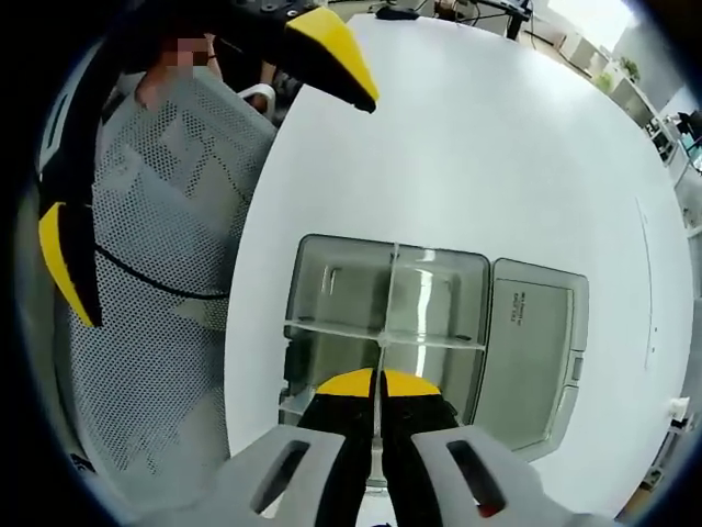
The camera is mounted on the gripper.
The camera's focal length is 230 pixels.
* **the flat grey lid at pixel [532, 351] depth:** 13.7 cm.
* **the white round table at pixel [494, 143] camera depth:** 19.9 cm.
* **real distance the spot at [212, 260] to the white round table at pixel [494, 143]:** 31.7 cm.
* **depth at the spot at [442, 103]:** 21.3 cm.
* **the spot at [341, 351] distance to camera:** 16.3 cm.
